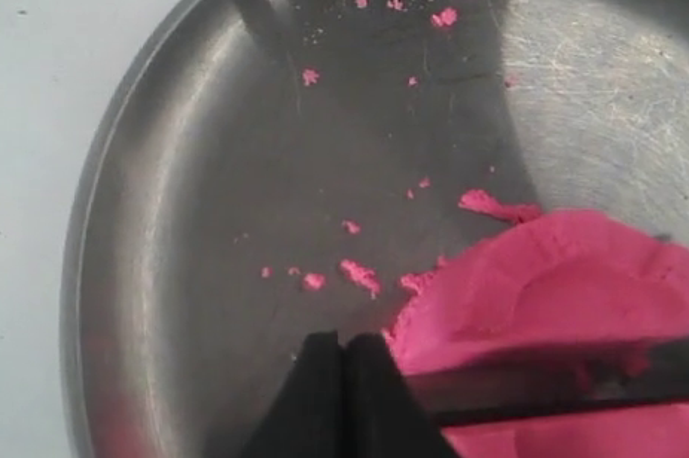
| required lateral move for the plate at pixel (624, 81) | right |
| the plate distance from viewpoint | 23.8 cm |
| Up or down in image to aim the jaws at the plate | up |
